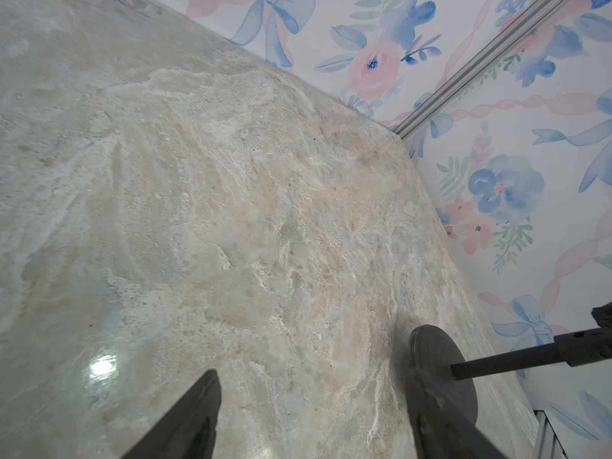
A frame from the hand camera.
Question: I'm checking: the spot at (135, 420) further than 8.1 cm from the camera?
[a] Yes [b] No
Answer: a

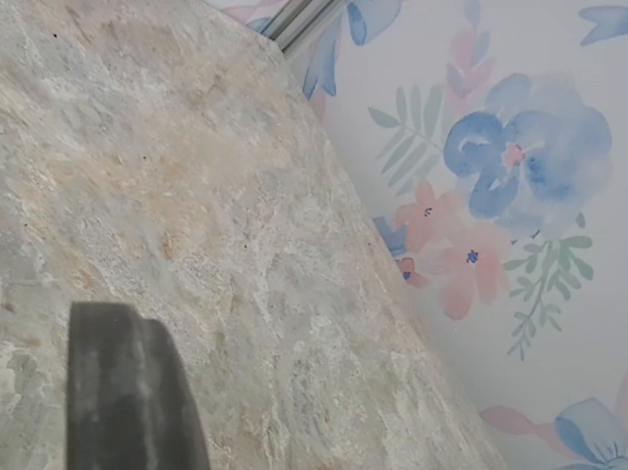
Question: I'm checking: the spot at (62, 56) further than 30 cm from the camera?
[a] No [b] Yes
Answer: b

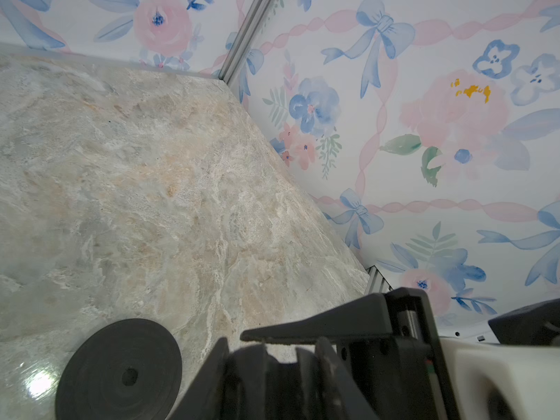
Question: I'm checking: the spot at (200, 43) further than 100 cm from the camera?
[a] Yes [b] No
Answer: b

